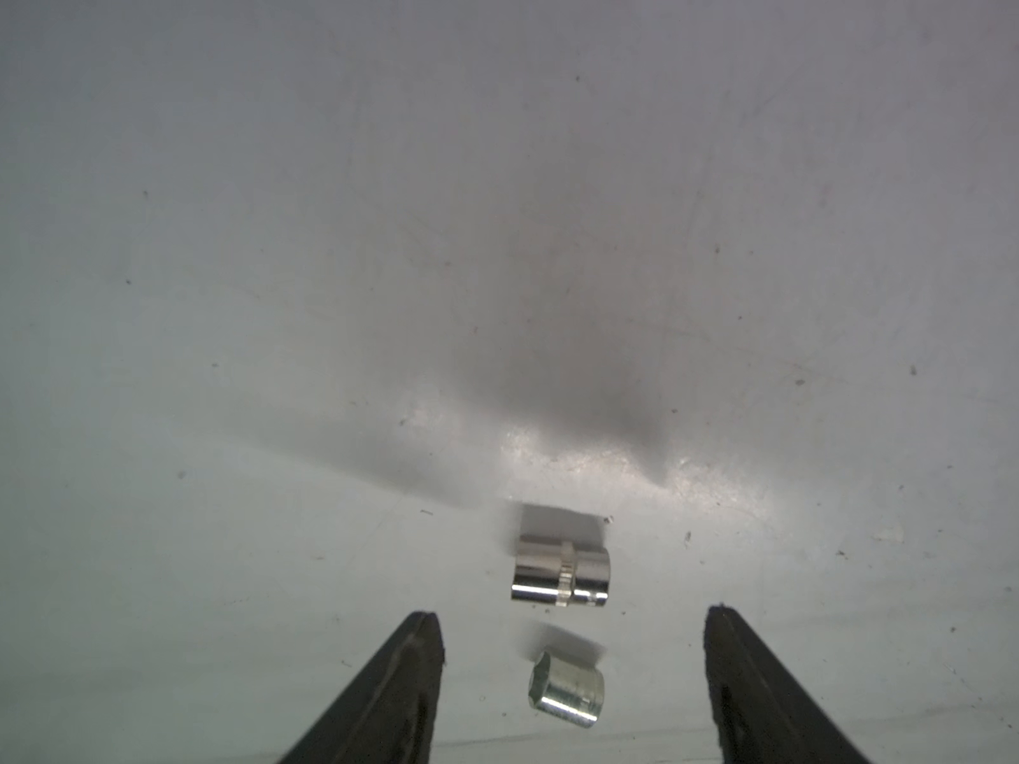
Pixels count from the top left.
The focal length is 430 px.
Query: How long does the short shiny steel socket at (567, 687) measure from end to end? Roughly is fine. If it isn't there, say 'absent'.
Result: Around 1 in long.
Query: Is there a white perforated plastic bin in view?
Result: Nope
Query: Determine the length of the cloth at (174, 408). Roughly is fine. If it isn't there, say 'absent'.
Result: absent
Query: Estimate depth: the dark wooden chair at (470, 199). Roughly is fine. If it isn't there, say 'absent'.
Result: absent
